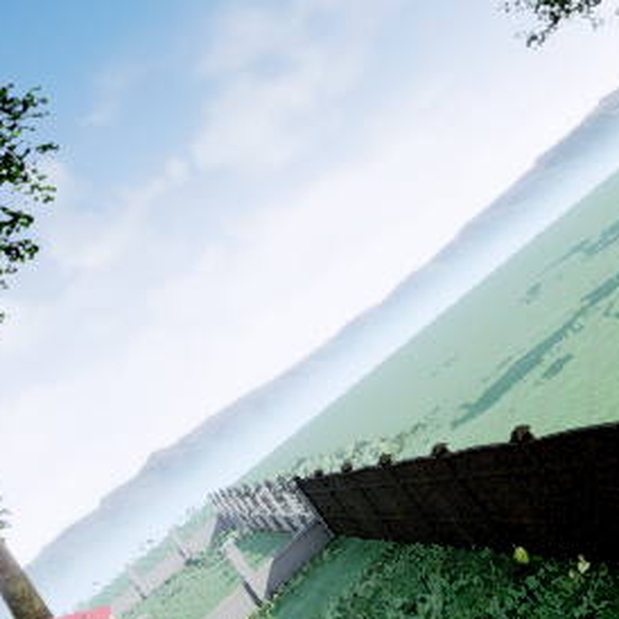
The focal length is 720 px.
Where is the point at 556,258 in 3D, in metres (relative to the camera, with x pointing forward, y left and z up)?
(57.78, -20.90, 4.23)

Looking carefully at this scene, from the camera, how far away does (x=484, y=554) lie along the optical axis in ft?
49.6

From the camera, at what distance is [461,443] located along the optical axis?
25030mm

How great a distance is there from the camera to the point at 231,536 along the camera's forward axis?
49191 mm

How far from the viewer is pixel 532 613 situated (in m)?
11.8

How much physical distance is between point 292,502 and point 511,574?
17093 millimetres

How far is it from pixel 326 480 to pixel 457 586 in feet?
28.5

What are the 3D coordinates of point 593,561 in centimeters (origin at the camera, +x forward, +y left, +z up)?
(1146, -459, -400)

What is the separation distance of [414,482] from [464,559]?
1.89m

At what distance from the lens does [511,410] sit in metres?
23.9

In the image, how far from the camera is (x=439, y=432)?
29887 mm

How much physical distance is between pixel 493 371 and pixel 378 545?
1325 centimetres

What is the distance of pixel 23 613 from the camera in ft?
95.8

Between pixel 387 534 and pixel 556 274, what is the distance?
3278 cm

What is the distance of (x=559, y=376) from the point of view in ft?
76.0

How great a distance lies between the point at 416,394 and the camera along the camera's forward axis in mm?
46012

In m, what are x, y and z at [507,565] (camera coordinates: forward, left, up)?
(13.41, -3.71, -4.63)
